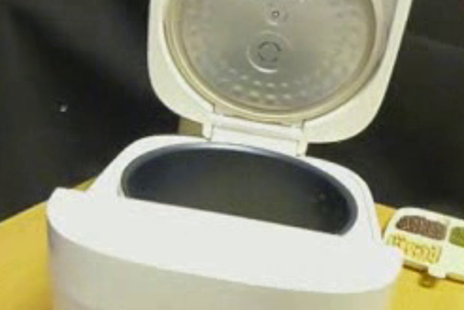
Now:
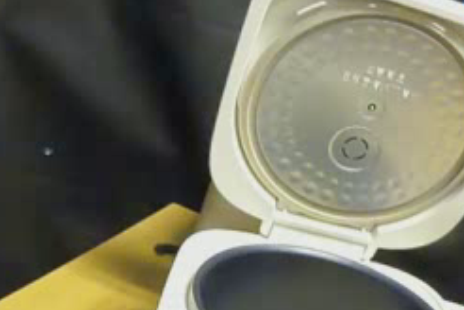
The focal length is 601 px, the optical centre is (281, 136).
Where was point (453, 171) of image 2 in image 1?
[361, 63]
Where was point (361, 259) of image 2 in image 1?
[286, 151]
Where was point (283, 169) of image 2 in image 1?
[214, 77]
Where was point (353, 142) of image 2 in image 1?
[266, 47]
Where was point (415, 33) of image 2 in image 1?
out of view
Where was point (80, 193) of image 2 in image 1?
[94, 142]
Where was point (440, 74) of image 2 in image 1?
out of view
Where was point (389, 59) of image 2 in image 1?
out of view
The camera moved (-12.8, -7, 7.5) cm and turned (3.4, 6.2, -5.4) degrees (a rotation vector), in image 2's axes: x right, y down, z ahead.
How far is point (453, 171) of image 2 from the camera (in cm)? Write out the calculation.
Match in image 1: (361, 63)
Lens distortion: too large to triangulate
Depth by eye ≈ 49.9 cm
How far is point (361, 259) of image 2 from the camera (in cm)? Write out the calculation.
Match in image 1: (286, 151)
Lens distortion: too large to triangulate
Depth by eye ≈ 52.5 cm
